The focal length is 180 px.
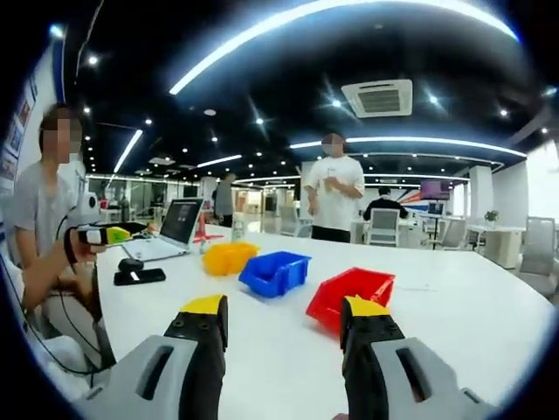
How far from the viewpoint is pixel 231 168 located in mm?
5117

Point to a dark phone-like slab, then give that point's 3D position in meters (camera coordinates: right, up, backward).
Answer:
(140, 276), at (-0.402, -0.184, -0.377)

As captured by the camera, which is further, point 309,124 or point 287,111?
point 309,124

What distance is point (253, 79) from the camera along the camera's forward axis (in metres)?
2.079

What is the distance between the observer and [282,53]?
1.579 meters

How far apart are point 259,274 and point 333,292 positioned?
225 millimetres

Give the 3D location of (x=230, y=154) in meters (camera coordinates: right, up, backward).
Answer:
(-1.532, 1.648, -4.997)

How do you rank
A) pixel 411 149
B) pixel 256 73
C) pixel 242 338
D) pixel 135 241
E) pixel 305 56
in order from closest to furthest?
pixel 242 338
pixel 135 241
pixel 305 56
pixel 256 73
pixel 411 149

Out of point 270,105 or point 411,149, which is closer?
point 270,105

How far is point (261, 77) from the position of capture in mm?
2045

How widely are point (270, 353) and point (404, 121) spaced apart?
3.822m

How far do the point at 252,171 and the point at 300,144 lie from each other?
1.562 metres

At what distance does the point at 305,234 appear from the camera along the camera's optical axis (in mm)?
3132

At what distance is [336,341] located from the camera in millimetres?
243

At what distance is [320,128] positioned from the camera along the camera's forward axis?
347.0 cm

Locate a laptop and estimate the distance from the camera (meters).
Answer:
(175, 231), 0.778 meters

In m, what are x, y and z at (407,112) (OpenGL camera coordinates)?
(1.846, 1.468, -1.974)

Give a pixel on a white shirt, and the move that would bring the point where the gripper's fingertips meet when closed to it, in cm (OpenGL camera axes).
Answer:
(335,198), offset (43.2, 16.6, -137.3)

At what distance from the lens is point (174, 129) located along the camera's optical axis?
3.363 metres

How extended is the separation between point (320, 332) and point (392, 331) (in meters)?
0.267
